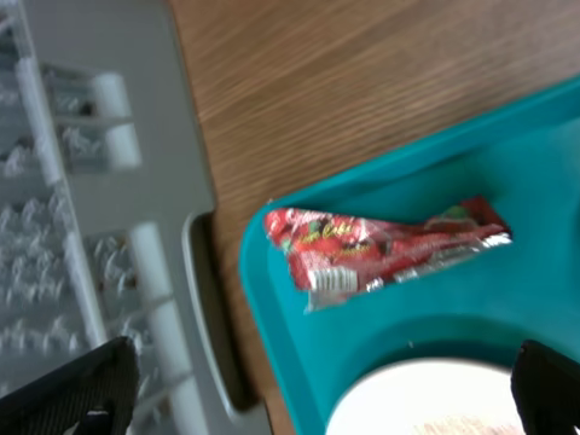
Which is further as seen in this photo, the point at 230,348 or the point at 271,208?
the point at 230,348

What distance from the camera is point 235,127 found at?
0.924 ft

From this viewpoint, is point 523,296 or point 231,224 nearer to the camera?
point 523,296

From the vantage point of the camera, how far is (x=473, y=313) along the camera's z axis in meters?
0.212

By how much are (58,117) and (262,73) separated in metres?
0.122

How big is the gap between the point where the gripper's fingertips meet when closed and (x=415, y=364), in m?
0.137

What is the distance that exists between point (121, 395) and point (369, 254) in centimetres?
13.7

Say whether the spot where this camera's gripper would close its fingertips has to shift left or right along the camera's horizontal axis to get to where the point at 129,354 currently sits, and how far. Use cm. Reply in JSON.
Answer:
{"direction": "left", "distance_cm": 4.6}

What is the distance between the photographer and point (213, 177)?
0.984 feet

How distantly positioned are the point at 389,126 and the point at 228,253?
15.4 centimetres

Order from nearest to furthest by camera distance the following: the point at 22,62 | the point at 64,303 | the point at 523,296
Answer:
the point at 523,296 → the point at 22,62 → the point at 64,303

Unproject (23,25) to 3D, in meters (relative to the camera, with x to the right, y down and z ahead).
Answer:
(-0.139, -0.100, 0.216)

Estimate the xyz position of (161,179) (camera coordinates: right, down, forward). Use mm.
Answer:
(-85, -25, 268)

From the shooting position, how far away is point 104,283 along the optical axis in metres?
0.229

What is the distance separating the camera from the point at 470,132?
186mm

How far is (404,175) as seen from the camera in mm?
221

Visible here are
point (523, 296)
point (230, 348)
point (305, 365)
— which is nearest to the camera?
point (523, 296)

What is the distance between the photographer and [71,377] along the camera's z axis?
0.248ft

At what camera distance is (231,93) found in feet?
0.914

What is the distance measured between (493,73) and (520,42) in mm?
18

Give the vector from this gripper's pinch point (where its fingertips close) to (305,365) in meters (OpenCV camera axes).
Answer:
(0.003, 0.071, 0.185)

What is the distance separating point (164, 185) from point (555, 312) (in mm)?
243

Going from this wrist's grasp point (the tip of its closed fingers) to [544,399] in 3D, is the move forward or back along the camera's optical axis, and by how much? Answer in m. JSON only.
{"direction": "back", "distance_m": 0.017}

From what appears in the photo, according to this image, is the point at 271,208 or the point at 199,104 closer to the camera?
the point at 271,208

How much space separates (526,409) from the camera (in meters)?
0.084

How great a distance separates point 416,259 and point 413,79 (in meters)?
0.100

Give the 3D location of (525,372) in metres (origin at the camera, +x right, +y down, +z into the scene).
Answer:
(0.054, 0.036, 0.085)
